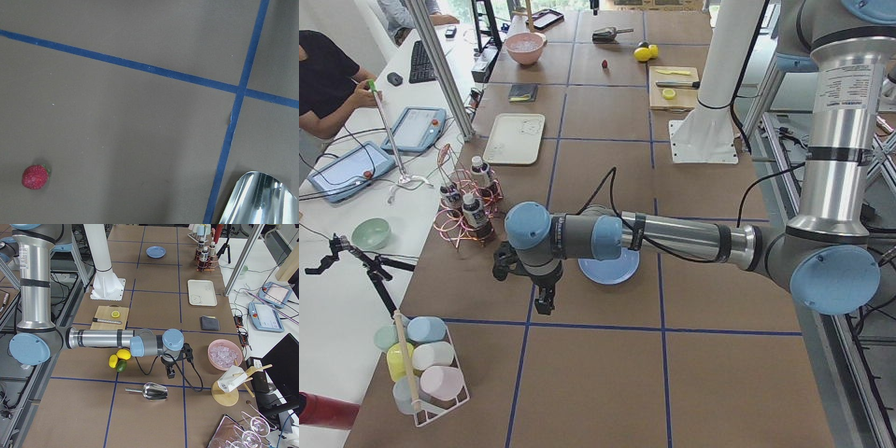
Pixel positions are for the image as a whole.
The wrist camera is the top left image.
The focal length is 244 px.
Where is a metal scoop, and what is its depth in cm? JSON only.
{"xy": [257, 202], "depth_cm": 29.1}
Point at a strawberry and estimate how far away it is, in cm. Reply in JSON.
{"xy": [36, 176], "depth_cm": 31.1}
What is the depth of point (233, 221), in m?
0.29
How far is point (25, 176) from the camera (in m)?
0.31
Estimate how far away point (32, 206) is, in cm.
33.5
